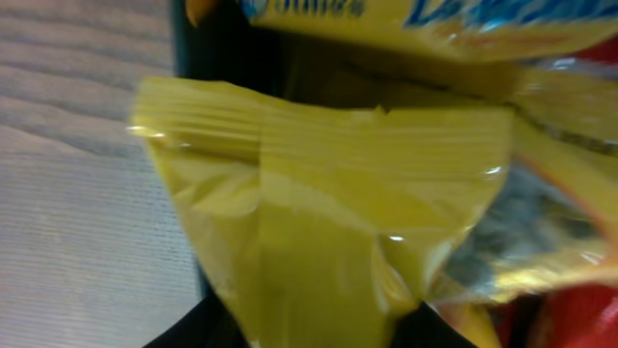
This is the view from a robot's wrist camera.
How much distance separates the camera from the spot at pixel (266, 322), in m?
It's roughly 0.062 meters from the lens.
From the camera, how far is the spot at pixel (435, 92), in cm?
Approximately 9.7 centimeters.
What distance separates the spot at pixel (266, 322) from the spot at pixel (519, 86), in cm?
I get 8.5 centimeters.
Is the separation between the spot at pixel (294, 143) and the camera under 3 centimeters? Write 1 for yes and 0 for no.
0
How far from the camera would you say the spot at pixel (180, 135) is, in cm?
It's about 6.1 centimeters away.
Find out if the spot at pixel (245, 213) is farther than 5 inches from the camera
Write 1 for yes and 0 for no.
0
